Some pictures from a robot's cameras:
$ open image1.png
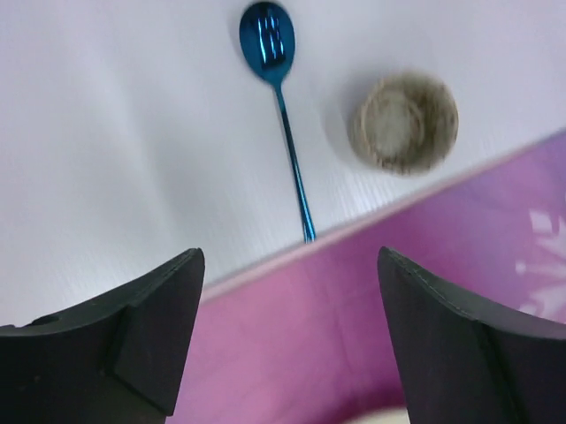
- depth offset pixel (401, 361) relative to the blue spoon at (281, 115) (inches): -5.5
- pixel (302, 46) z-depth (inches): 10.1
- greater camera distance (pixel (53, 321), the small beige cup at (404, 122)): small beige cup at (404, 122)
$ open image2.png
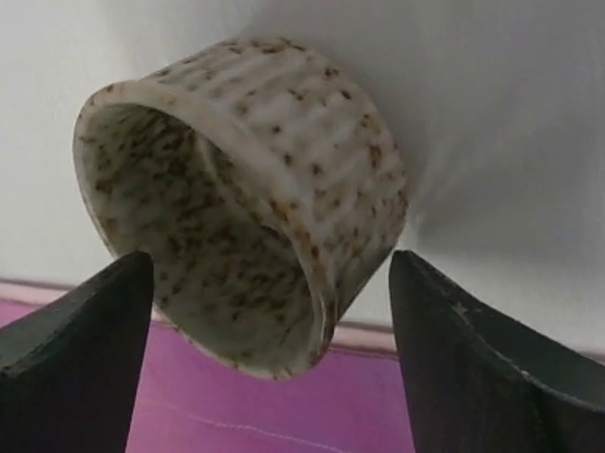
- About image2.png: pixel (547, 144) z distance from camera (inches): 4.8
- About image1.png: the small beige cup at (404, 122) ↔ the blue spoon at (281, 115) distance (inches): 3.7
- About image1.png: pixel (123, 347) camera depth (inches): 3.1
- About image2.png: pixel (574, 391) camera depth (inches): 2.8
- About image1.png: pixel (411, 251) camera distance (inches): 11.1
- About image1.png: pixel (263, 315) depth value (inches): 10.7
